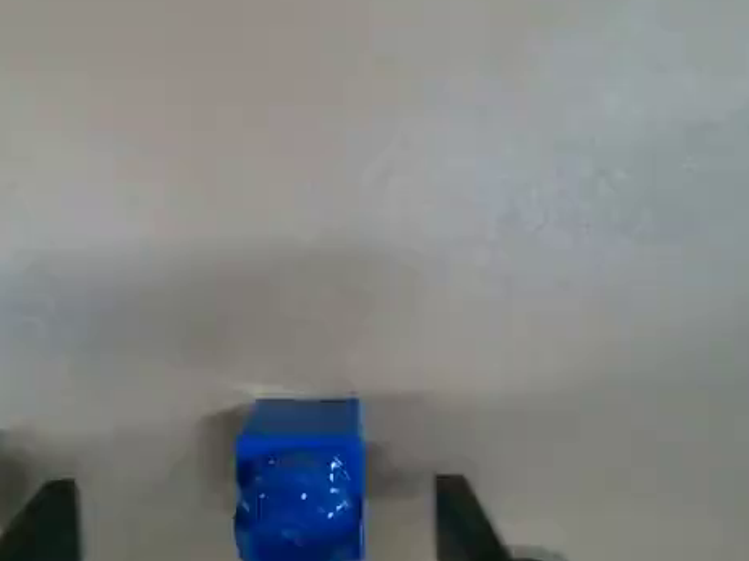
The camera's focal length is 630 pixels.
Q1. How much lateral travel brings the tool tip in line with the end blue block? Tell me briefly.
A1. About 0.9 centimeters to the right, I think.

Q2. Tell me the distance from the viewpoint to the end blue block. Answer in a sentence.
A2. The depth is 14.1 centimeters.

